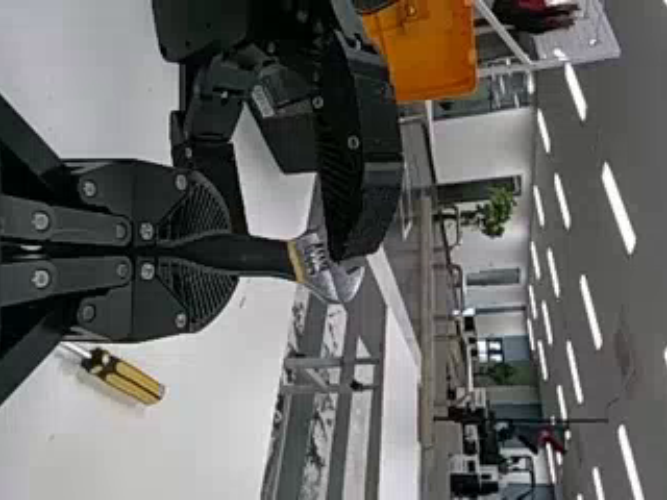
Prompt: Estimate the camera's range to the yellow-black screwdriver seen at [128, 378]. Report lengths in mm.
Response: ~370 millimetres

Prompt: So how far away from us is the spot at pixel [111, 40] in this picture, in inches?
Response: ~16.8 inches

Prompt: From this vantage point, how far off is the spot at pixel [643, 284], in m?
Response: ~4.608 metres

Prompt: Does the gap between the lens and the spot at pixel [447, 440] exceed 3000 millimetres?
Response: Yes

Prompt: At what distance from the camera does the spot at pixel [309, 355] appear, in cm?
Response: ~276.5 centimetres

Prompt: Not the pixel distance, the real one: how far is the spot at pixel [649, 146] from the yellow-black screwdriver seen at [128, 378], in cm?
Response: ~518.3 centimetres

